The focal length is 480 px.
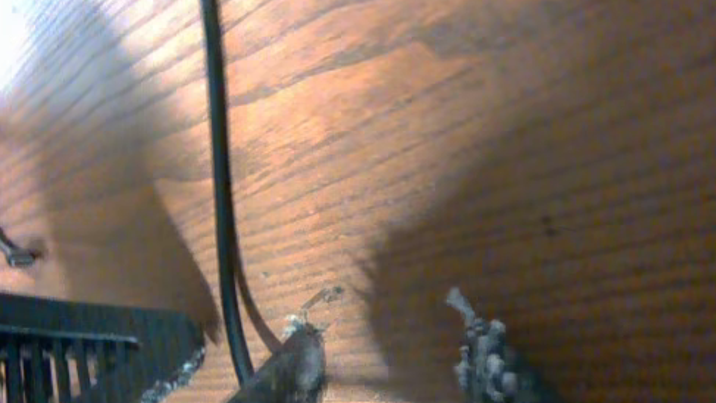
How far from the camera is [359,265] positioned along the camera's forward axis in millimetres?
116

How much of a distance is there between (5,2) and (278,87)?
0.252 metres

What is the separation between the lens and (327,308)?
0.403 feet

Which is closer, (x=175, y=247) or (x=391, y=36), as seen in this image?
(x=391, y=36)

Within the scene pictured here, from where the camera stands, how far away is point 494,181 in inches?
3.74

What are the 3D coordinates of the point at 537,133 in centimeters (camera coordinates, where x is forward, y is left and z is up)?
(9.0, -3.5, 1.3)

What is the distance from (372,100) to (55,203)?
191mm

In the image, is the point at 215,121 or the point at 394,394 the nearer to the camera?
the point at 394,394

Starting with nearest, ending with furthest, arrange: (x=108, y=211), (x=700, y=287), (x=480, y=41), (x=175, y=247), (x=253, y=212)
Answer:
(x=700, y=287)
(x=480, y=41)
(x=253, y=212)
(x=175, y=247)
(x=108, y=211)

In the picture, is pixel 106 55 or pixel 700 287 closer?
pixel 700 287

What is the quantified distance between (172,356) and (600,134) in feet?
0.411

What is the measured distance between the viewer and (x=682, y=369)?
0.074 m

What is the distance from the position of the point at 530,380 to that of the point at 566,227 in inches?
1.12

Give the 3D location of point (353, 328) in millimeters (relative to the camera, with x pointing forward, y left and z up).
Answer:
(117, 1, -31)

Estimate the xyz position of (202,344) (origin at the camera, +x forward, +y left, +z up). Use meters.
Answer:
(0.147, 0.047, -0.044)

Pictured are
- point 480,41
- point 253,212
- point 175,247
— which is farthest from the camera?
point 175,247

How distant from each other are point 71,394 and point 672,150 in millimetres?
149

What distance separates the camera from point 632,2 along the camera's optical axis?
0.080 metres

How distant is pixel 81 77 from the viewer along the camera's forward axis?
219mm

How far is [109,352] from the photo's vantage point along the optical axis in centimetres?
13.7

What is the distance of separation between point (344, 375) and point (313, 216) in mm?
41

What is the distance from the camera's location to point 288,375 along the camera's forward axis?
0.256 ft

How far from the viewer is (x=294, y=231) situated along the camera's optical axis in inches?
5.14
